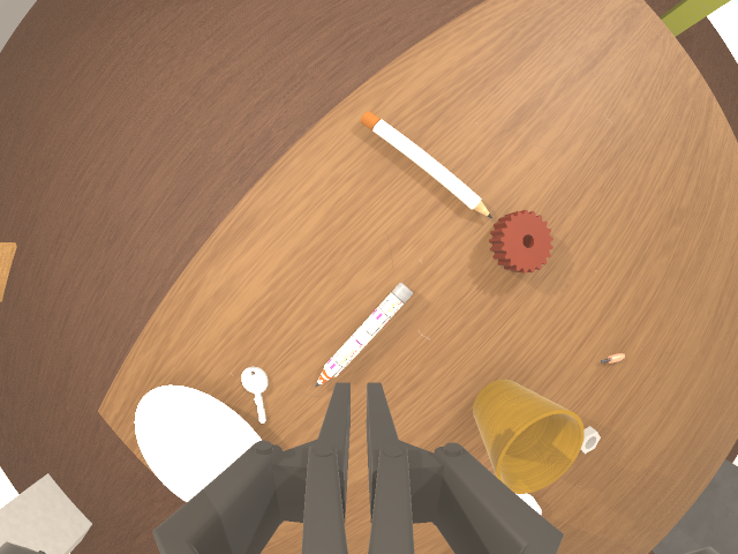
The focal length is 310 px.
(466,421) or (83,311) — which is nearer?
(466,421)

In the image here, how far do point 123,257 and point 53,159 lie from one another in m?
0.894

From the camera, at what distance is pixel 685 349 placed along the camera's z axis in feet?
0.831

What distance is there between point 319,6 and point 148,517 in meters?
2.802

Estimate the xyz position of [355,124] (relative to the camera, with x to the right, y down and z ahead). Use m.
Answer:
(-0.011, -0.126, 0.234)

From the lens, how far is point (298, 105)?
979 millimetres

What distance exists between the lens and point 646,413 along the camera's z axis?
258mm

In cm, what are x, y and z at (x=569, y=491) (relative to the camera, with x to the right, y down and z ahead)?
(24.9, 26.6, 26.2)

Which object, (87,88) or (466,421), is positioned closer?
(466,421)

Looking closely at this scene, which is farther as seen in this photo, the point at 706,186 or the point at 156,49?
the point at 156,49

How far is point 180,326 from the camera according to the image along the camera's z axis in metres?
0.243

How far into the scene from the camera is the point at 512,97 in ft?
0.765

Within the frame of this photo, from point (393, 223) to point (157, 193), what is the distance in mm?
1173

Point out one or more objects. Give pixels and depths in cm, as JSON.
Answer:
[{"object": "nut", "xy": [592, 440], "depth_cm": 25.0}, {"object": "plug", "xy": [614, 358], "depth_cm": 24.3}, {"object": "gear", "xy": [513, 241], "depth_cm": 21.8}, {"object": "key", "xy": [256, 387], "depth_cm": 24.4}, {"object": "plate", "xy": [189, 438], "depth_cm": 24.7}, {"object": "cup", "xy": [534, 444], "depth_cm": 20.6}]

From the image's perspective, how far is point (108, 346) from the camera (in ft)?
3.375

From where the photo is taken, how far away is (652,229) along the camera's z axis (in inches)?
9.55

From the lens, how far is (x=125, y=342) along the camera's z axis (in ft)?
3.372

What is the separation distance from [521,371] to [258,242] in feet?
0.838
